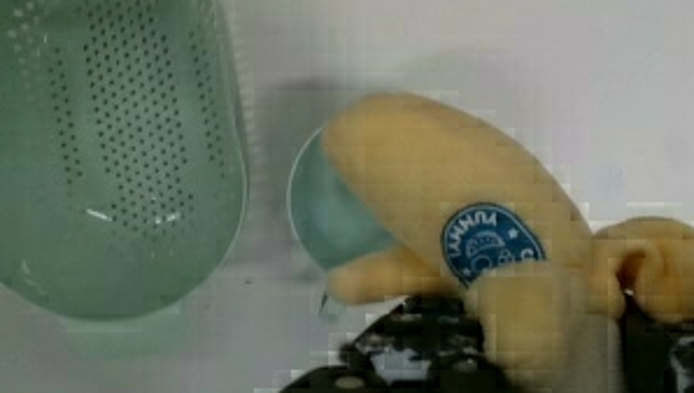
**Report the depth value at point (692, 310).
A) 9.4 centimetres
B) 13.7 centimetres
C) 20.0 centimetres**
B

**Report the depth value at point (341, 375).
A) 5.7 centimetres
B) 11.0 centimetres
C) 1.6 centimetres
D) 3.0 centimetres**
B

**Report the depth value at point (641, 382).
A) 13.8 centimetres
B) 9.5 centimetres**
A

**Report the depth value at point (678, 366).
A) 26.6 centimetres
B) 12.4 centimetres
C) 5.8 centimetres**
B

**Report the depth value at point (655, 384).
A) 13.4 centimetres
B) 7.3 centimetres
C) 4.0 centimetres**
A

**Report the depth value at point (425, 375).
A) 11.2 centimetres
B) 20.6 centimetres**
A

